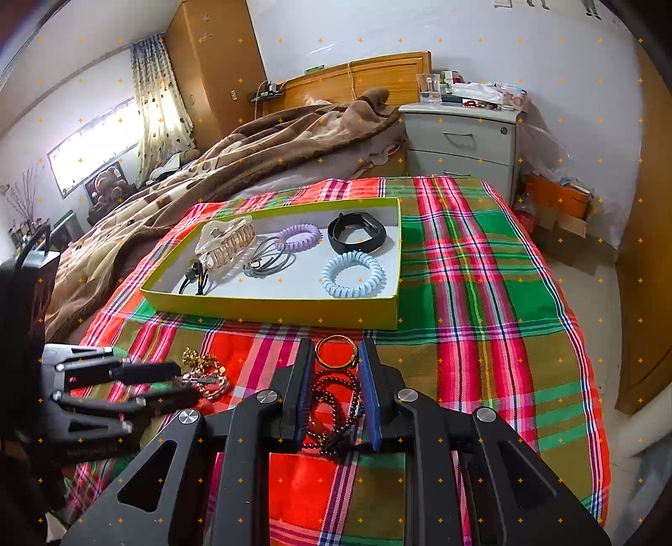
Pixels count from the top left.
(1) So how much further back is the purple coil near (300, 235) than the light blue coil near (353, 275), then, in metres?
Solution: Approximately 0.074 m.
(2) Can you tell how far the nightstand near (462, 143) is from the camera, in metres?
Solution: I'd say 0.666 m.
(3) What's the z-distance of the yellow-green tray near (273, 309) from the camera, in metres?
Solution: Maybe 0.190 m.
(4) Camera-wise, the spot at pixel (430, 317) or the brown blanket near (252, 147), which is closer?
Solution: The spot at pixel (430, 317) is closest.
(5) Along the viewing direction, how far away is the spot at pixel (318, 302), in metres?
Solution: Close to 0.173 m.
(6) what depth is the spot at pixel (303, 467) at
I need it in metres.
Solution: Roughly 0.120 m.
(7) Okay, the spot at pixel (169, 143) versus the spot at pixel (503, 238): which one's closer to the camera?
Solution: The spot at pixel (503, 238) is closer.
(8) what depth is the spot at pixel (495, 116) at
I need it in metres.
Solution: Somewhere near 0.533 m.
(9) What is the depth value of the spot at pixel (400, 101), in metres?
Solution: The spot at pixel (400, 101) sits about 1.021 m away.
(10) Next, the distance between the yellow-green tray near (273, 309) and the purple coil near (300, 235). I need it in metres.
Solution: It's about 0.137 m.
